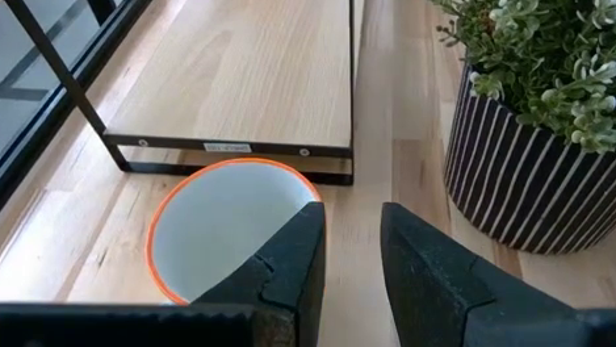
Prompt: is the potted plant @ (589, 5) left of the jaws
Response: no

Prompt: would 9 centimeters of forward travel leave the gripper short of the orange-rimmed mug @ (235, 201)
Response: yes

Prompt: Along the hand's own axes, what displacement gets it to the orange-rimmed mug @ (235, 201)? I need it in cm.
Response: 5.8 centimeters left, then 5.5 centimeters down, then 12.0 centimeters forward

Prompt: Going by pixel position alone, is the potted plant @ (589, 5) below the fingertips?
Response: no

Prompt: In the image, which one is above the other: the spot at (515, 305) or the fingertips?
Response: the fingertips

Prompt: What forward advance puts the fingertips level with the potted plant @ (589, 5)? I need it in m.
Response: 0.101 meters

